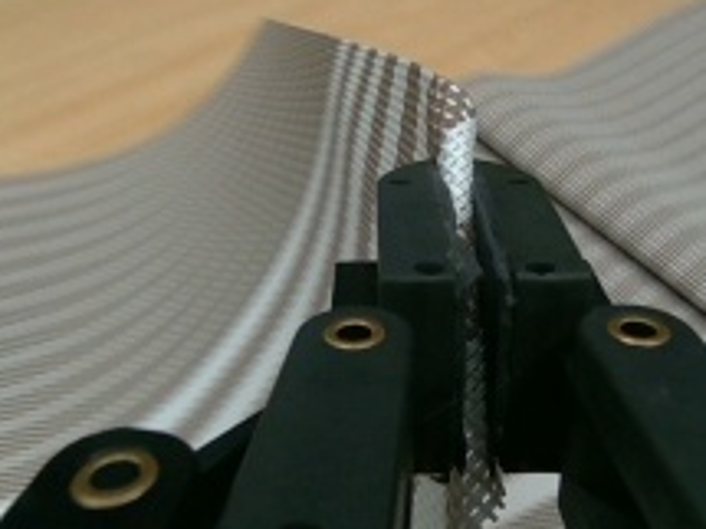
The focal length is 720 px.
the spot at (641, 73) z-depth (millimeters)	357
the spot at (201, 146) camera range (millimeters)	330
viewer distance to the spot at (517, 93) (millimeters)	310
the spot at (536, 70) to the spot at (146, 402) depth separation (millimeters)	117
